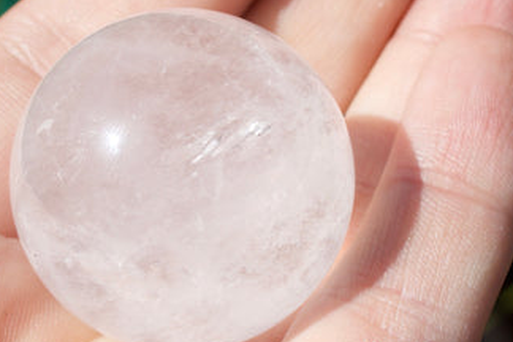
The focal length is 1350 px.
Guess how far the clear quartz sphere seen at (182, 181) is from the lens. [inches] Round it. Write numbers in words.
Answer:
Six inches.
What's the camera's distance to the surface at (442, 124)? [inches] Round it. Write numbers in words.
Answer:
Seven inches.
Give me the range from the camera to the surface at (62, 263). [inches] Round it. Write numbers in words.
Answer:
Six inches.
